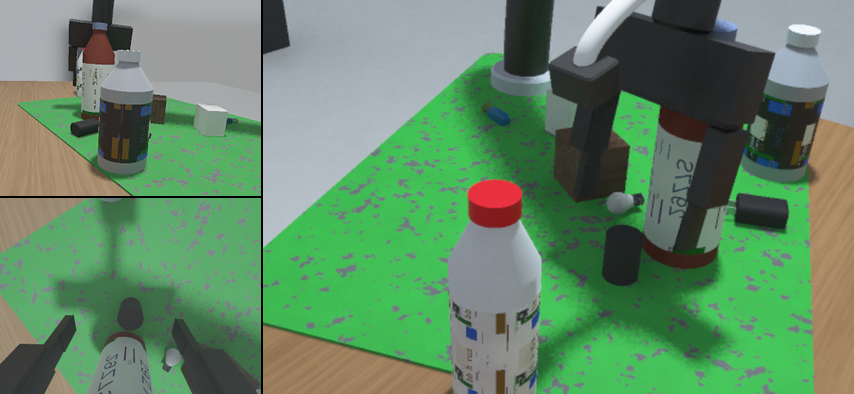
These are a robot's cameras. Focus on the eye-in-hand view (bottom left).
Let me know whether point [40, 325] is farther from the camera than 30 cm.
No
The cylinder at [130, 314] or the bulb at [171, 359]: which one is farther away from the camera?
bulb
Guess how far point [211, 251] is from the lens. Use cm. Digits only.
16.6
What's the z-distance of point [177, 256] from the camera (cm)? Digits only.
16.8
